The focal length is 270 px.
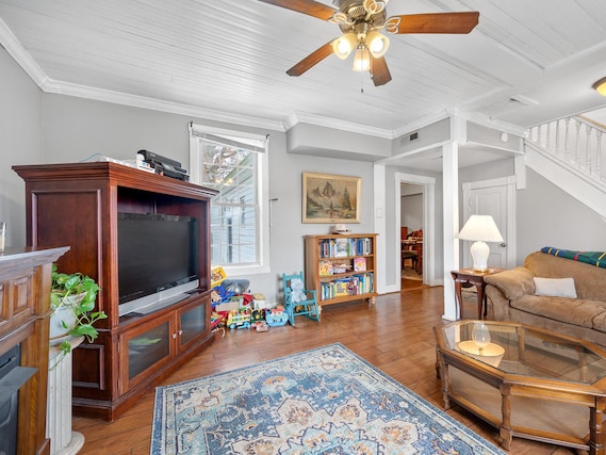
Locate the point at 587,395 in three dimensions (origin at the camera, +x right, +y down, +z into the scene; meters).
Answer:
(1.37, 0.81, 1.25)

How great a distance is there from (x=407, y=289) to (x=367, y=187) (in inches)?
79.2

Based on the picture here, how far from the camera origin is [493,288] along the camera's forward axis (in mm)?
2764

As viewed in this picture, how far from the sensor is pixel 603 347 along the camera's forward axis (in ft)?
6.66

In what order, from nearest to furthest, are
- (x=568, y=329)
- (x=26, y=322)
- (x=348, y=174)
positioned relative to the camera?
(x=26, y=322), (x=568, y=329), (x=348, y=174)

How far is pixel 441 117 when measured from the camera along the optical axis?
3.34 meters

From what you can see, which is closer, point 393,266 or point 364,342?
point 364,342

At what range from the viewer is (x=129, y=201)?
8.29 ft

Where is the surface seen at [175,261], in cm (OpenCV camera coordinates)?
(-111, 30, 247)

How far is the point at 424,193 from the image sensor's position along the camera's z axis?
5377 mm

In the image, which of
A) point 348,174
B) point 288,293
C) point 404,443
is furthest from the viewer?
point 348,174

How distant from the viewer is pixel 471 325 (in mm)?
2098

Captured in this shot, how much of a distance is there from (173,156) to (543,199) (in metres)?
5.02

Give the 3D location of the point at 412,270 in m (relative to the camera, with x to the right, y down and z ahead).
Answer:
(3.00, 1.16, 7.32)

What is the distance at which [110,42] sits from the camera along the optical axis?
2.19 m

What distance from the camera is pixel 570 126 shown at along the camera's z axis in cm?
362

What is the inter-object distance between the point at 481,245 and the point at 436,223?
2.11 metres

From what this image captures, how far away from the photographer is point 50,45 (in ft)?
7.36

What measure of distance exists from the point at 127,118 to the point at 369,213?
3.42 metres

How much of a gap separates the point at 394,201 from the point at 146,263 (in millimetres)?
3835

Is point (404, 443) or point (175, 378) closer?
point (404, 443)

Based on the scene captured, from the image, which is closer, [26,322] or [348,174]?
[26,322]

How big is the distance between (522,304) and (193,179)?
12.3ft
